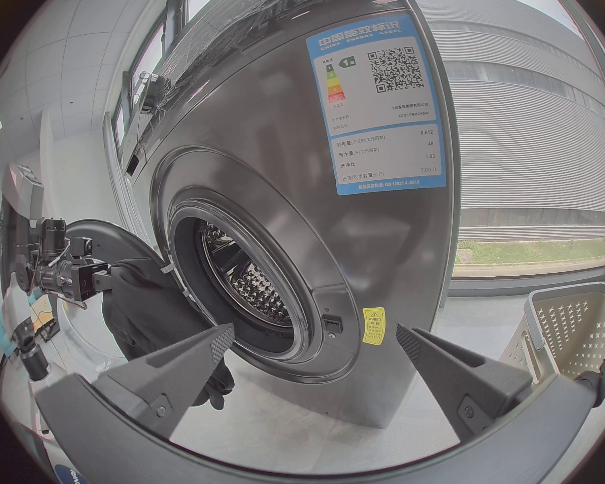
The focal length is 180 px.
Pixel x=342, y=318 is farther from the camera than pixel x=406, y=201 by 2.9 inches.
Seen from the camera, of pixel x=445, y=211 and pixel x=231, y=287 the further one is pixel x=231, y=287.
From where the picture was taken, pixel x=381, y=200 is about 3.9 inches away.
Pixel x=244, y=315 has a depth from the camera of 16.2 inches.
Pixel x=314, y=102 sits 3.5 inches from the camera.
Taking depth into account, pixel x=231, y=287 and pixel x=406, y=201 are 17.9 inches apart.
As the crow flies, pixel x=342, y=318 to pixel x=314, y=102 is 7.2 inches.
